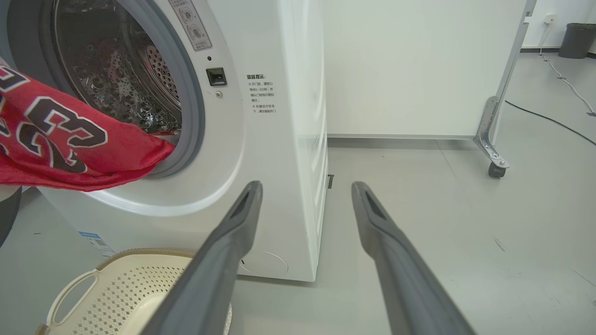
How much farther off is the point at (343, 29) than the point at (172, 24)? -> 46 cm
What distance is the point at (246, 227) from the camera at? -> 9 cm
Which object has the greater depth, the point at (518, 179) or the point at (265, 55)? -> the point at (518, 179)
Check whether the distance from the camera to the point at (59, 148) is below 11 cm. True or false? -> false
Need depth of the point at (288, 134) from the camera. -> 29 cm
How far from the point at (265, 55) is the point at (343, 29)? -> 62 cm
